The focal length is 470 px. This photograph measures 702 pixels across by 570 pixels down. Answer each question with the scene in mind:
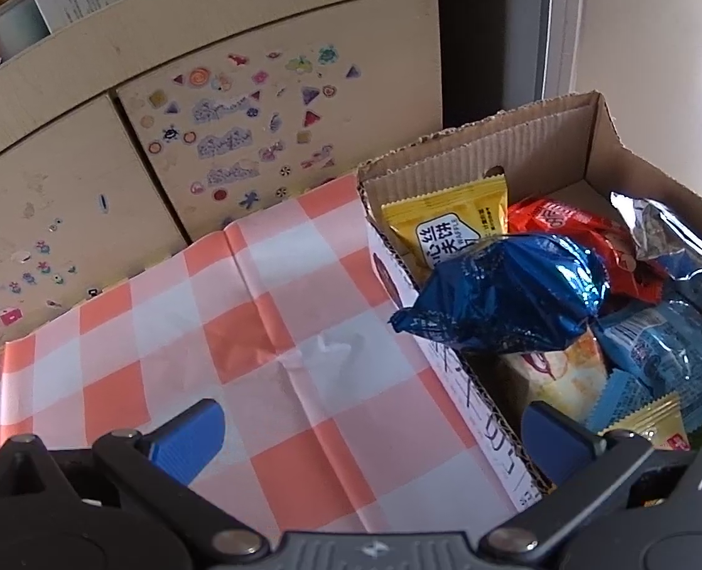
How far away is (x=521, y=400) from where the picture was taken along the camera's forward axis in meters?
0.197

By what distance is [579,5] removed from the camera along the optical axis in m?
0.274

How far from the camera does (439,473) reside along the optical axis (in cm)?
23.0

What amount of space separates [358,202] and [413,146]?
128mm

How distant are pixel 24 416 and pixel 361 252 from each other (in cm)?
30.3

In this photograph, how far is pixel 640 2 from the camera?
10.96 inches

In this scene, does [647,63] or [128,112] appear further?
[647,63]

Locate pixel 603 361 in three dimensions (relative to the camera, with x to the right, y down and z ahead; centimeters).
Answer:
(11.8, 3.6, 19.6)

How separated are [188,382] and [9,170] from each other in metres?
0.211

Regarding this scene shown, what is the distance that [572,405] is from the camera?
7.28 inches

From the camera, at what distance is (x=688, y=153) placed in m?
0.479

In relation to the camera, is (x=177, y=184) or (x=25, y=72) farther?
(x=177, y=184)

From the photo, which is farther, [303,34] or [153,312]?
[153,312]

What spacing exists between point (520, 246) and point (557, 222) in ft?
0.314

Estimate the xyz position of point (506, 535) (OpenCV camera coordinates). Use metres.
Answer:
(0.023, 0.037, 0.059)

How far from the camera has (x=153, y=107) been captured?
30.1 centimetres

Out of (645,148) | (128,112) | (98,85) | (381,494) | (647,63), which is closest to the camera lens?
(381,494)

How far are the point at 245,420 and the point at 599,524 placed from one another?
23.8 centimetres

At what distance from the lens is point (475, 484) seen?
0.222 meters

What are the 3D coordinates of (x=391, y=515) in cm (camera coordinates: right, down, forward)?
(2.0, 11.9, 22.0)

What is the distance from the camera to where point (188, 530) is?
6.2 centimetres

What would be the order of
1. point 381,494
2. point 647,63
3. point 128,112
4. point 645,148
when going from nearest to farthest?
1. point 381,494
2. point 128,112
3. point 647,63
4. point 645,148

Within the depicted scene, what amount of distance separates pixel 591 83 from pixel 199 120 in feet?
1.049
